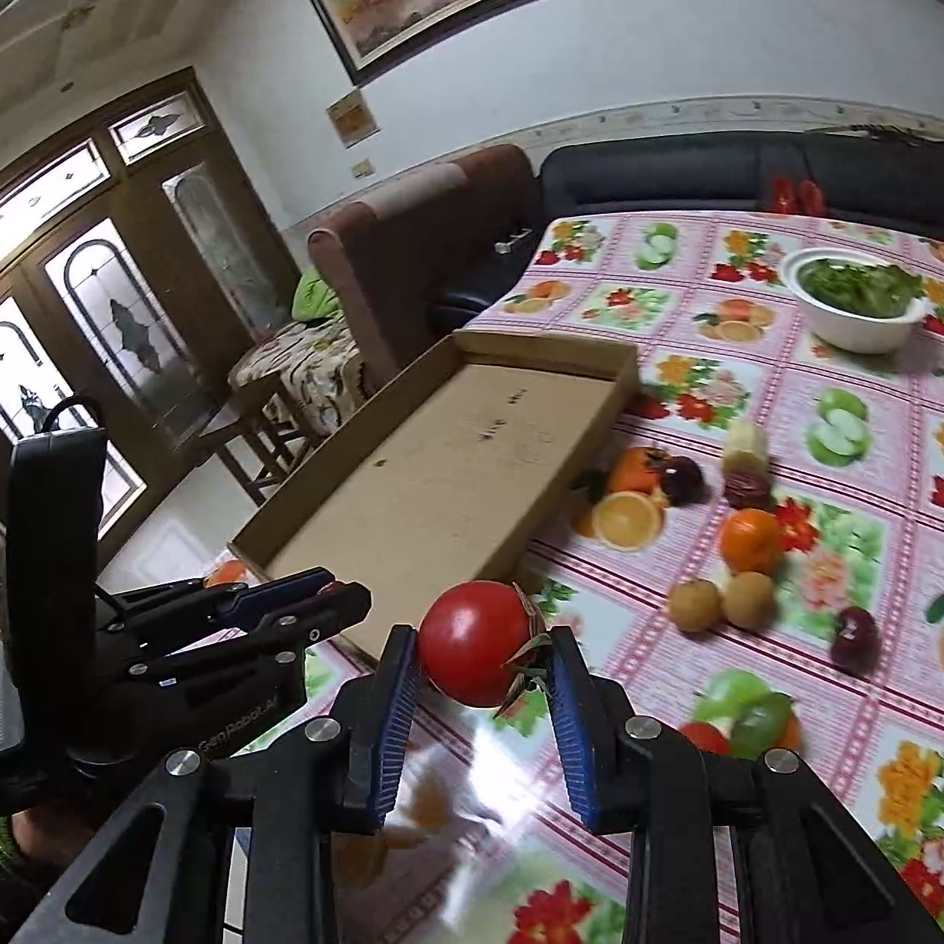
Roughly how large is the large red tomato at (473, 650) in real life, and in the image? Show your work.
True size ≈ 3.2 cm
Edge pixels: (453, 700), (501, 582)
Size in the image = sqrt((501 - 453)^2 + (700 - 582)^2) = 127 px
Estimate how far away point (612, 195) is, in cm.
128.9
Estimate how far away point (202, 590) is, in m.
0.198
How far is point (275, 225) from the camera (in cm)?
270.4
